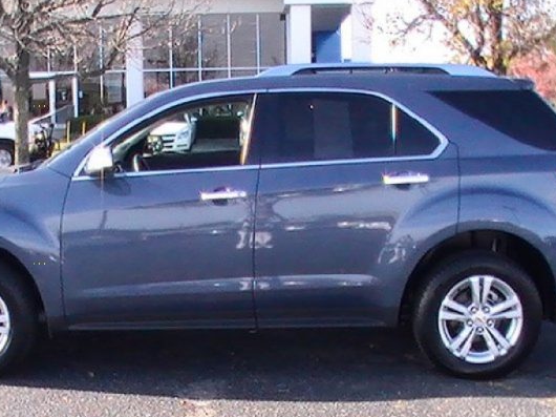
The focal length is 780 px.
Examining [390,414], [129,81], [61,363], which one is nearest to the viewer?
[390,414]

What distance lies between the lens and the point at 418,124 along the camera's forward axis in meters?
4.89

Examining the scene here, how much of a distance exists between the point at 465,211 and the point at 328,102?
1076 millimetres

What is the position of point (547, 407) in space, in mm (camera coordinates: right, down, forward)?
(1521, 1123, 4476)

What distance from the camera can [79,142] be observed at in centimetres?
489

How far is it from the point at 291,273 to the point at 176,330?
3.48 feet

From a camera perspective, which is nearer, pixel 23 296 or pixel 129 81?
pixel 23 296

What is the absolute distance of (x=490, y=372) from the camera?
483 cm

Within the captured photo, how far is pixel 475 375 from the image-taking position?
4826mm

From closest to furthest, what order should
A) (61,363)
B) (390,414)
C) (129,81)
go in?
(390,414), (61,363), (129,81)

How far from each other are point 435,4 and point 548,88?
1103 cm

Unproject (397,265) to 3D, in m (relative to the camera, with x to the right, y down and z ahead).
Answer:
(0.72, 0.34, 4.74)

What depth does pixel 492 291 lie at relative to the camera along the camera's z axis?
4.83 meters

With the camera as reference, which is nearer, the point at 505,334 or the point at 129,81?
the point at 505,334

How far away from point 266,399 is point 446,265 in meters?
1.37

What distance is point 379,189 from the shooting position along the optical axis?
4.74m

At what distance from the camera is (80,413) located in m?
4.33

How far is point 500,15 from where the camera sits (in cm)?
1422

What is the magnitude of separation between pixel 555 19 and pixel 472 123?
417 inches

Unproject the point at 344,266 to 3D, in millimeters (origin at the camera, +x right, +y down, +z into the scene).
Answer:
(402, 349, 4733)

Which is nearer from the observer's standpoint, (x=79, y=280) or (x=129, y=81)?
(x=79, y=280)

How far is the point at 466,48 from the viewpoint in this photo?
1486 centimetres

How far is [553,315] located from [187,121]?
2633mm
